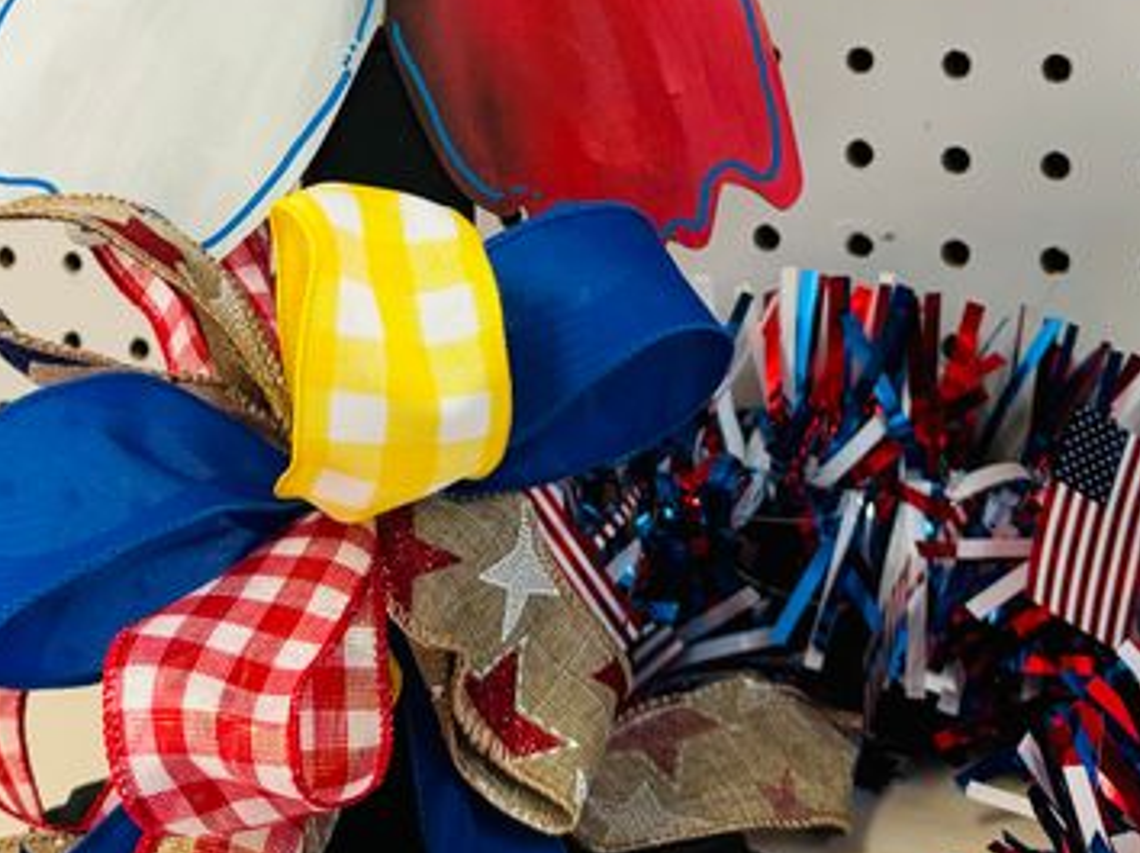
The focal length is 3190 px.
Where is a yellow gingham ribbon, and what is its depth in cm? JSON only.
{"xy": [384, 349], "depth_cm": 84.5}
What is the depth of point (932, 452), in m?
1.064
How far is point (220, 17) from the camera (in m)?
0.971
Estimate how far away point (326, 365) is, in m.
0.850
